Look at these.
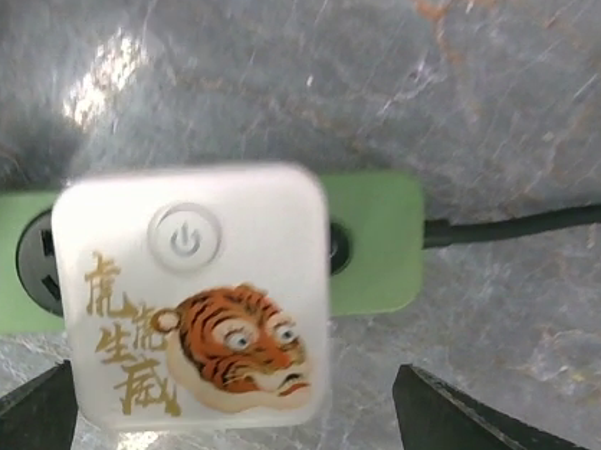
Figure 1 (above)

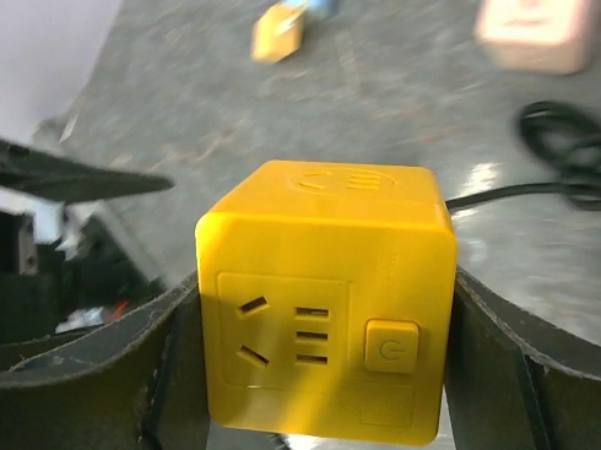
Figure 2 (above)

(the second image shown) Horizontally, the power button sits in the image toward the right.
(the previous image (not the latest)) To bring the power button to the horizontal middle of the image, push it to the right.
